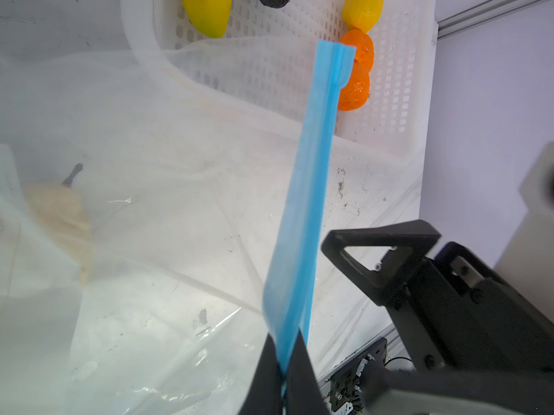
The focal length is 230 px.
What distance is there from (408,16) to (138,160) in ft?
1.347

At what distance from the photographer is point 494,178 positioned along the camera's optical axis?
53.6 cm

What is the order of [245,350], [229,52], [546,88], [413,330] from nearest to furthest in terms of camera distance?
1. [413,330]
2. [229,52]
3. [245,350]
4. [546,88]

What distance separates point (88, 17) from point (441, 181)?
0.742m

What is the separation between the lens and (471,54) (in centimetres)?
55.2

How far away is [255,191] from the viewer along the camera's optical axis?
296 millimetres

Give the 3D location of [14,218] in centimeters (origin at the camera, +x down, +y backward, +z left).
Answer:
(0.7, -17.6, 18.9)

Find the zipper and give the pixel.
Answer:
(311,179)

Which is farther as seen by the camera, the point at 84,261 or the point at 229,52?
the point at 229,52

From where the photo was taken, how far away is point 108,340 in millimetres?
221

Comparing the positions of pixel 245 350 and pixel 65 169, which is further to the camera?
pixel 245 350

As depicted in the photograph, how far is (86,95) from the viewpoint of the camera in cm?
19.1

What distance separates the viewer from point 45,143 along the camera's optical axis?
181mm

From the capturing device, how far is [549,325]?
103 millimetres

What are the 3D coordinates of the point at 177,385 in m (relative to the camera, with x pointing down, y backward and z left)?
(0.184, -0.266, 0.110)

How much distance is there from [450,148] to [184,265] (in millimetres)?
683

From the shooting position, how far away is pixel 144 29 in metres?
0.122

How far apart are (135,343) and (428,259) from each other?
27.1 centimetres
